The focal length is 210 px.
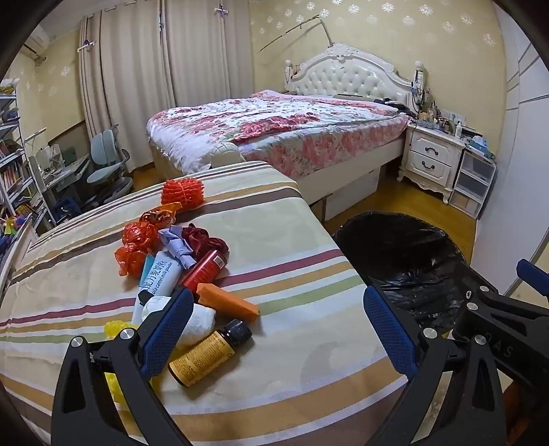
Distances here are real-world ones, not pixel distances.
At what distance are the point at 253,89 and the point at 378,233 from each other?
3278 mm

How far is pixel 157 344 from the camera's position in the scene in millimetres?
65

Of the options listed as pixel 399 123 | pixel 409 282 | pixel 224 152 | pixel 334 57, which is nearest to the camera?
pixel 409 282

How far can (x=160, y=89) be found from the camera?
74.82 inches

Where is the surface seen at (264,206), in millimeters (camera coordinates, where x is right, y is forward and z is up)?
(-18, 305, 35)

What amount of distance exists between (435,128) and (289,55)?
7.311ft

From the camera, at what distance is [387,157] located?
1383 millimetres

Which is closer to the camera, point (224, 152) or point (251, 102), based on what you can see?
point (224, 152)

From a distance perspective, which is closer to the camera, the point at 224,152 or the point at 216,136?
the point at 224,152

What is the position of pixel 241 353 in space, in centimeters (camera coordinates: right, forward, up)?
(-2.9, 14.5, -9.7)

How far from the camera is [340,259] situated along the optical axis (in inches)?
8.71

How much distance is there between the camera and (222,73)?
2303 millimetres

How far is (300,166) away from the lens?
2.714 ft

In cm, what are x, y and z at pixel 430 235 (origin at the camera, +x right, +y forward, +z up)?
(31.0, 34.5, -1.0)

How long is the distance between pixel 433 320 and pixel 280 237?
25.6 centimetres

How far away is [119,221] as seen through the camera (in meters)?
0.311

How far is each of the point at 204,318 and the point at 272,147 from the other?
656 millimetres

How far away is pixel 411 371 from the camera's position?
0.050 meters

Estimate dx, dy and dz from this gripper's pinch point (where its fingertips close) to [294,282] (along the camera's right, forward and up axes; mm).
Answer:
(17, 70, -15)

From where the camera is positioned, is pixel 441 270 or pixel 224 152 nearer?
pixel 441 270

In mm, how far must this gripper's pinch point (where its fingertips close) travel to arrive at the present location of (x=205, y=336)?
69

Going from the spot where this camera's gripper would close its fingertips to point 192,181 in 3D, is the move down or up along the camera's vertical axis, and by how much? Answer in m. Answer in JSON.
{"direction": "up", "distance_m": 0.115}

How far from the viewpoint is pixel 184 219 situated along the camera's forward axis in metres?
0.290

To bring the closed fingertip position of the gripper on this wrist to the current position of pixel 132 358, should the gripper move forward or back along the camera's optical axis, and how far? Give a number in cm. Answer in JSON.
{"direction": "back", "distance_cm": 8.2}

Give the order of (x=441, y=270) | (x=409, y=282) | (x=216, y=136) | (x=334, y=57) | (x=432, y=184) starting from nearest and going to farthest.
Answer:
(x=441, y=270)
(x=409, y=282)
(x=216, y=136)
(x=432, y=184)
(x=334, y=57)

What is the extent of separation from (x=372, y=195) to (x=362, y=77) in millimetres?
1378

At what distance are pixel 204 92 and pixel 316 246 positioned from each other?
301.8cm
